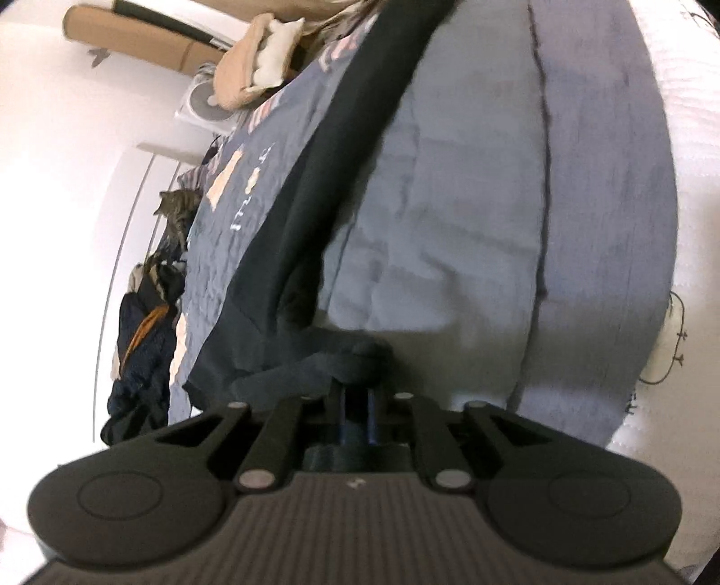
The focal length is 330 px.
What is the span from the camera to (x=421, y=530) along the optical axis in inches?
1.71

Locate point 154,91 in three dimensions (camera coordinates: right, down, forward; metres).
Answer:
(-1.157, -1.215, 1.392)

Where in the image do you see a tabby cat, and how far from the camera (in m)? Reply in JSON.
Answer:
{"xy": [178, 216], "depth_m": 1.199}

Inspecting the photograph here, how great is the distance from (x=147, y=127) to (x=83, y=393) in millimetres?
1552

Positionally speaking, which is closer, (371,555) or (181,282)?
(371,555)

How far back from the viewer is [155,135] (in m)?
1.458

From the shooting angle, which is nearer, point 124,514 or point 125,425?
point 124,514

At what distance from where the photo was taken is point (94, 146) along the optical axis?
127.7 cm

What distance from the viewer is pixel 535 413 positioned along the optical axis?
0.448ft

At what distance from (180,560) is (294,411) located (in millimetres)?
57

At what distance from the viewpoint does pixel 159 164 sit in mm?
1483

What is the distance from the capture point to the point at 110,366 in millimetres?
1469

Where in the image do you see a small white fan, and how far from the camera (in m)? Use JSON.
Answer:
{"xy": [202, 105], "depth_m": 1.334}

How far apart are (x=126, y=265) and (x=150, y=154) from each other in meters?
0.617

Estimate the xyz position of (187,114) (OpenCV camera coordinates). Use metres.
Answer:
(-0.832, -0.926, 1.325)

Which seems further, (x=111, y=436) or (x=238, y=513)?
(x=111, y=436)

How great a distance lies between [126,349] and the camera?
894 millimetres

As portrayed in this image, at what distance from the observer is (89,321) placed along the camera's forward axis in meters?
1.390

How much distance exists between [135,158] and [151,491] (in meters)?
1.964
